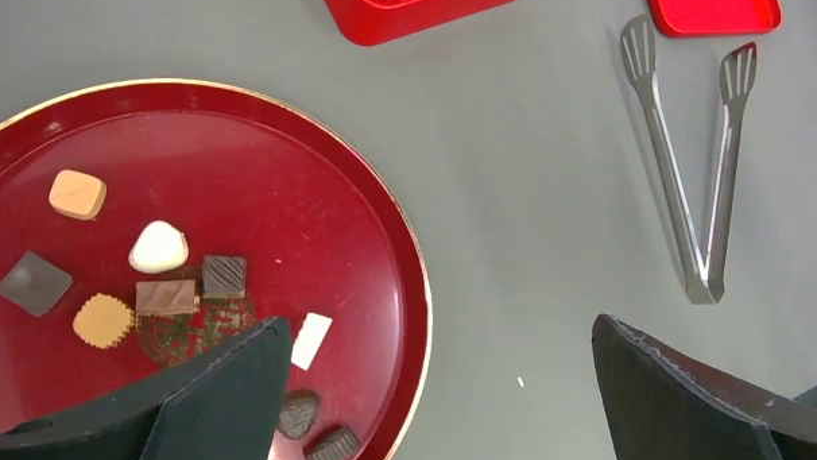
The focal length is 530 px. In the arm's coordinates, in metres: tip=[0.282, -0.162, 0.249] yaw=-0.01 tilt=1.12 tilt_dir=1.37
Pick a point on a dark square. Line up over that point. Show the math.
Dark square: at (35, 283)
Spot straight below the gripper: (319, 355)
Gap right in the image ≈ -0.161 m
Gap up in the image ≈ 0.035 m
Image right, in the arm's axes = (cos(yaw), sin(yaw)) = (cos(-0.01), sin(-0.01)) = (1.000, -0.010)
Image up, in the arm's axes = (-sin(yaw), cos(yaw)) = (0.010, 1.000)
Move = gap right · image right + gap up · image up = -0.161 · (1.000, -0.010) + 0.035 · (0.010, 1.000) = (-0.161, 0.037) m
Goal = tip + move = (0.282, -0.162) + (-0.161, 0.037) = (0.121, -0.125) m
Length of the move = √((-0.161)² + 0.037²) = 0.165 m
Lined up to begin with (within 0.02 m)? 0.165 ≥ 0.02, so no
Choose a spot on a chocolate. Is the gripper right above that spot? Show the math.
Chocolate: at (158, 297)
Spot straight below the gripper: (319, 355)
Gap right in the image ≈ -0.100 m
Gap up in the image ≈ 0.032 m
Image right, in the arm's axes = (cos(yaw), sin(yaw)) = (cos(-0.01), sin(-0.01)) = (1.000, -0.010)
Image up, in the arm's axes = (-sin(yaw), cos(yaw)) = (0.010, 1.000)
Move = gap right · image right + gap up · image up = -0.100 · (1.000, -0.010) + 0.032 · (0.010, 1.000) = (-0.100, 0.033) m
Goal = tip + move = (0.282, -0.162) + (-0.100, 0.033) = (0.182, -0.129) m
Length of the move = √((-0.100)² + 0.033²) = 0.105 m
Lined up (within 0.02 m)? 0.105 ≥ 0.02, so no
